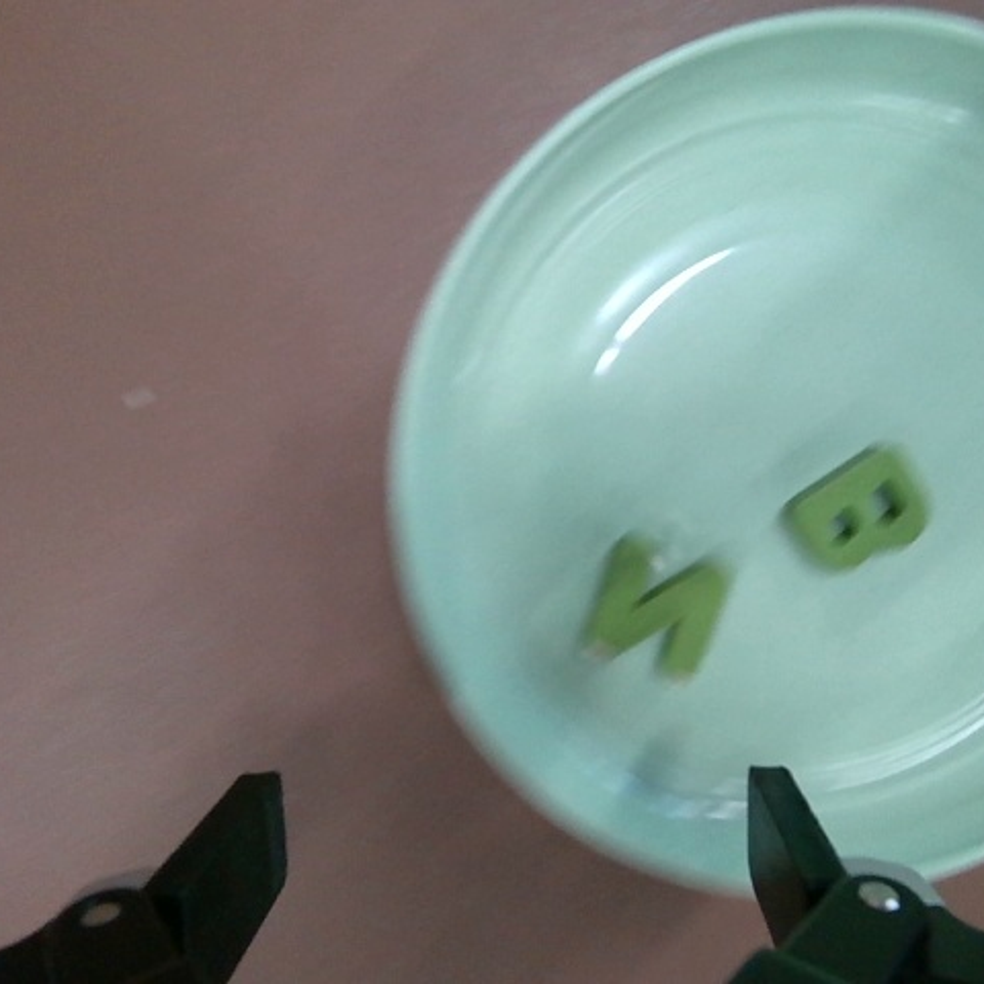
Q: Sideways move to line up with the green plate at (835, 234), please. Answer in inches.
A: From here, 3.0 in right.
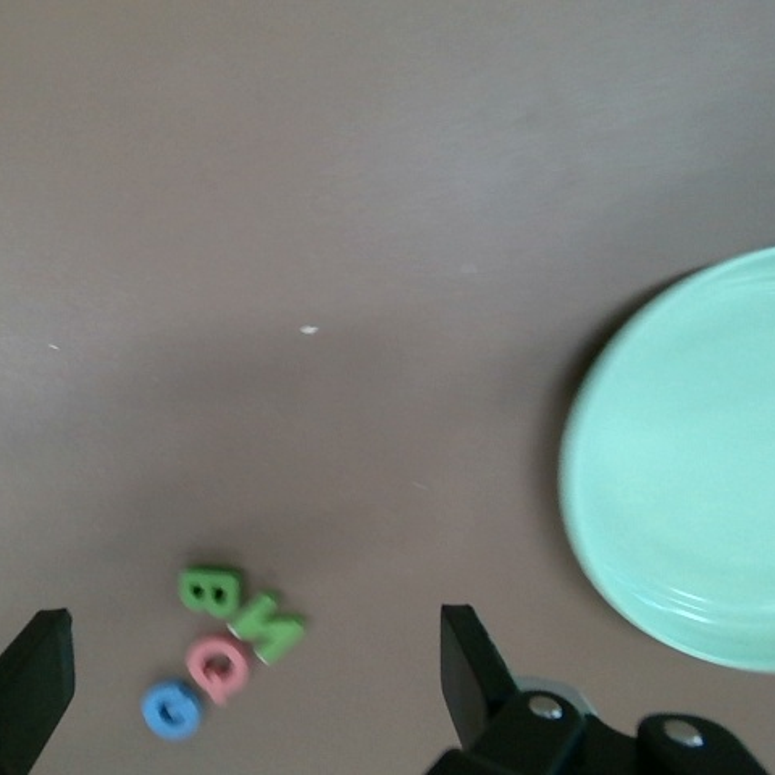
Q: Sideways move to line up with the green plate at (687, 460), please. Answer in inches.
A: From here, 7.9 in right.
